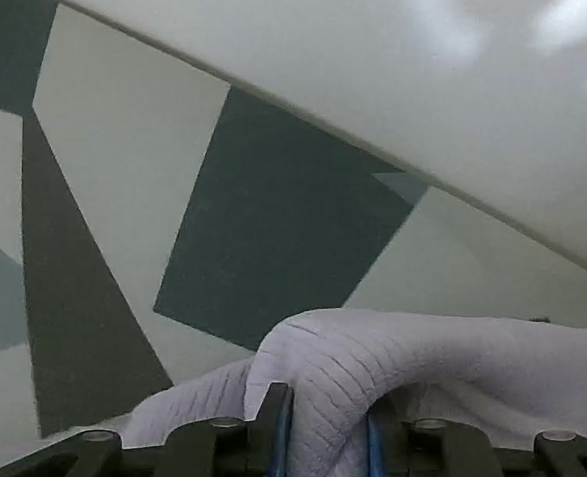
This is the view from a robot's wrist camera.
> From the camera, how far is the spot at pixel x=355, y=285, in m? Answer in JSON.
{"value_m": 0.251}
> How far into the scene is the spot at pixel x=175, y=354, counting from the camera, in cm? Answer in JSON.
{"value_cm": 21.0}
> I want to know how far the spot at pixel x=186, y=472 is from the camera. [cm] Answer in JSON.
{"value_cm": 8.1}
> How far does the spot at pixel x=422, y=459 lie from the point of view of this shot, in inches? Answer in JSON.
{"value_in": 3.8}
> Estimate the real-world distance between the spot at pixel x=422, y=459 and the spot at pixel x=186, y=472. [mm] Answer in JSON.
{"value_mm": 42}
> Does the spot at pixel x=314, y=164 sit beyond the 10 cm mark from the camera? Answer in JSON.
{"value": true}
